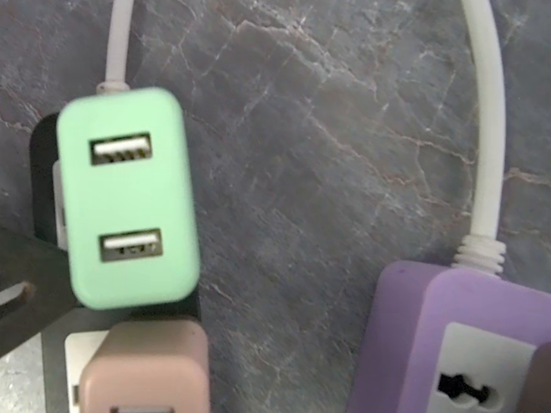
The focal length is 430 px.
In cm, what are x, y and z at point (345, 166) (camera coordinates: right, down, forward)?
(2.3, -1.4, 17.1)

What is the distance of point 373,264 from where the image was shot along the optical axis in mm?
171

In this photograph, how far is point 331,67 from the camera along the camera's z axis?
0.566ft

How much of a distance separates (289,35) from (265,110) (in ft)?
0.091

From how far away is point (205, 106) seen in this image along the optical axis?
16.2 centimetres

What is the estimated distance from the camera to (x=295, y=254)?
165 mm

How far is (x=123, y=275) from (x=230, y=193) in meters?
0.084

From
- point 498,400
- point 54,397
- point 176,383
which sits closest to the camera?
point 176,383

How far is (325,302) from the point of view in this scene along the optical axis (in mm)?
166

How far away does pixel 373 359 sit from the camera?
157 mm

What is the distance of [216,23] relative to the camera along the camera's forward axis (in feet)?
0.542

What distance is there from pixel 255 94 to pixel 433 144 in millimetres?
66

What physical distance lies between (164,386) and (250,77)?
116mm

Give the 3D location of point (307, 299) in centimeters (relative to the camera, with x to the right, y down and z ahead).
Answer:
(1.0, 3.1, 16.5)

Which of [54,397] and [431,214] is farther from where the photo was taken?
[431,214]

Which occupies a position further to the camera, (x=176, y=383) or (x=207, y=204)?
(x=207, y=204)

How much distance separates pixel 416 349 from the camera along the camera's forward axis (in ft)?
0.457

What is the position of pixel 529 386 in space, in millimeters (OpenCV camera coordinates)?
(62, 43, 133)

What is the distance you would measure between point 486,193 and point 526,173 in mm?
26

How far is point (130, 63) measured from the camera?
0.518 ft

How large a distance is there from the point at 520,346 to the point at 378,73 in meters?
0.093

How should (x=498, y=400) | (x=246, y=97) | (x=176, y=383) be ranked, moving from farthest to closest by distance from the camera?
(x=246, y=97)
(x=498, y=400)
(x=176, y=383)

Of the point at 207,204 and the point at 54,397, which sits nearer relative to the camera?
the point at 54,397
